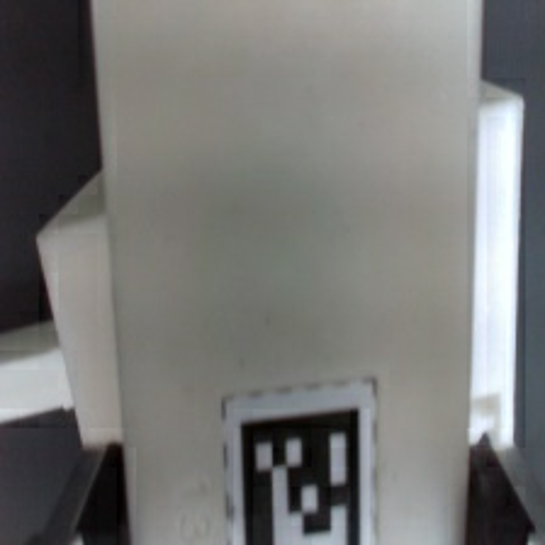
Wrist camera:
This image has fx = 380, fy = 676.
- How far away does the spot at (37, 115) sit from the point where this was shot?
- 0.224 m
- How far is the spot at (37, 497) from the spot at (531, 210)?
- 0.343 m
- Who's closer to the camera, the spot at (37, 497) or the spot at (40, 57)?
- the spot at (40, 57)
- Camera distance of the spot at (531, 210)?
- 0.234 m
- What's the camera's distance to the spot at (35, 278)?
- 0.242 m
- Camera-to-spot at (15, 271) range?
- 0.241 m
